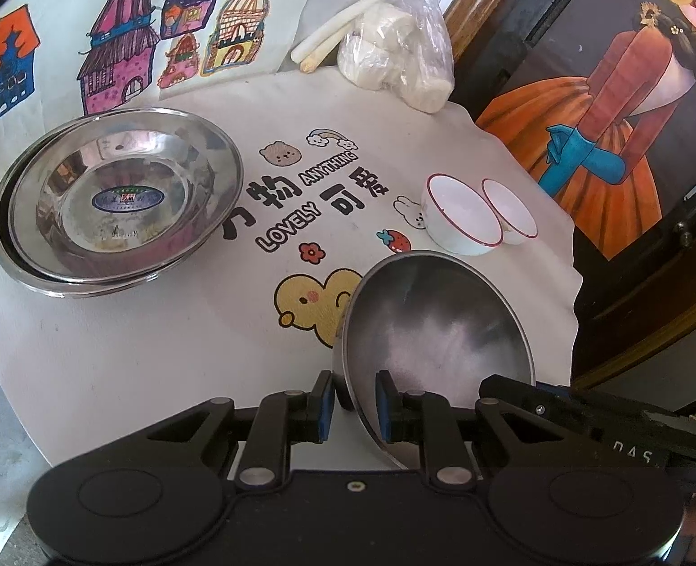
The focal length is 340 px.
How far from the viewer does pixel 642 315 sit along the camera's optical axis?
72.6 centimetres

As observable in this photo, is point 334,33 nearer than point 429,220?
No

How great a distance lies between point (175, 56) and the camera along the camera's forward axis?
0.232m

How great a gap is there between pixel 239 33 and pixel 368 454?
0.402 m

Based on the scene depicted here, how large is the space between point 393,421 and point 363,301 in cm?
7.7

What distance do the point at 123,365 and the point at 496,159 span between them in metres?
0.599

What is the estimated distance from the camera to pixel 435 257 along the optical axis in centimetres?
18.1

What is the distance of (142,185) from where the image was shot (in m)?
0.189

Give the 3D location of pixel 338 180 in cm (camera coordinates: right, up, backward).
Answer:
(-0.9, 9.2, -29.2)

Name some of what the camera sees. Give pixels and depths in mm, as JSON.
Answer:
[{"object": "matte steel bowl", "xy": [436, 330], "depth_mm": 191}]

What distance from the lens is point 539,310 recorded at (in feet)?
1.049

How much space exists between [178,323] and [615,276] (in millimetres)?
1174

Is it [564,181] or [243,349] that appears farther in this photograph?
[564,181]

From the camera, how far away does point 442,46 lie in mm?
405

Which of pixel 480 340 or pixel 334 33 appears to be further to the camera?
pixel 334 33

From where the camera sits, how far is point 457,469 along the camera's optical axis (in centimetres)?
5.8

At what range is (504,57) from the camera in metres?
0.649

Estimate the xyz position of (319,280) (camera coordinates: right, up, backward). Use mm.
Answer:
(-19, 2, -220)
